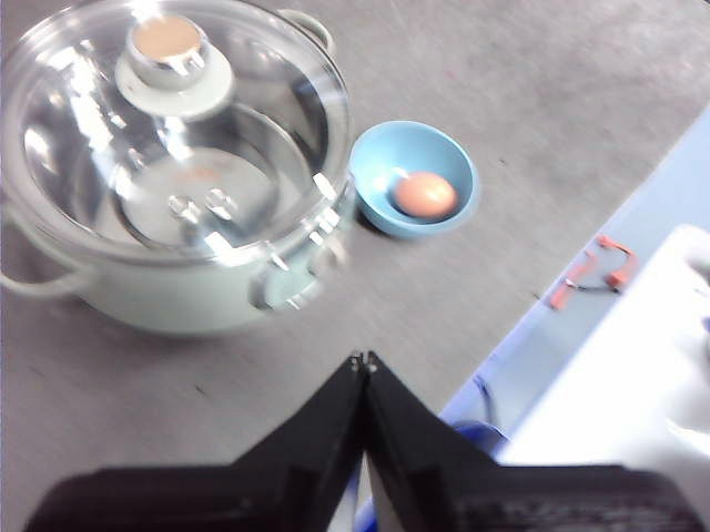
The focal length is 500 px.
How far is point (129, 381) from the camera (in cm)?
39.7
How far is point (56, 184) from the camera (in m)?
0.351
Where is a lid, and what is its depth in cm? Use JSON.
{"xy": [168, 123], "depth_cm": 32.8}
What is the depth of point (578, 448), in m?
0.447
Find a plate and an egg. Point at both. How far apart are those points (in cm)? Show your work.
Plate: at (383, 166), depth ≈ 50.0 cm
Egg: at (424, 196), depth ≈ 47.4 cm
Difference across the image ≈ 5.0 cm
Depth difference = 50.0 - 47.4 = 2.6 cm
Straight-line distance = √(difference across the image² + depth difference²) = √(5.0² + 2.6²) = 5.6 cm
